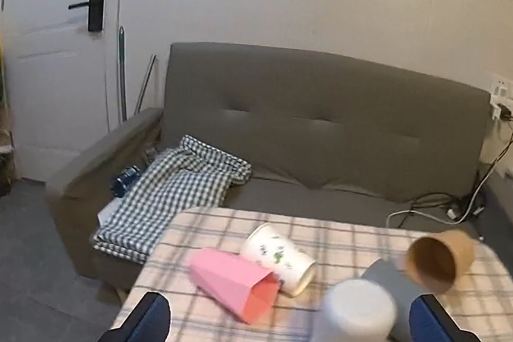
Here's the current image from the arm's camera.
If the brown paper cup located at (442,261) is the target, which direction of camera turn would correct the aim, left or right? Right
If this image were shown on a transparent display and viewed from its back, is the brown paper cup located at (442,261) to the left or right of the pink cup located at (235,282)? Left
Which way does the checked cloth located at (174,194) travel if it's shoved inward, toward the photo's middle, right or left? Right
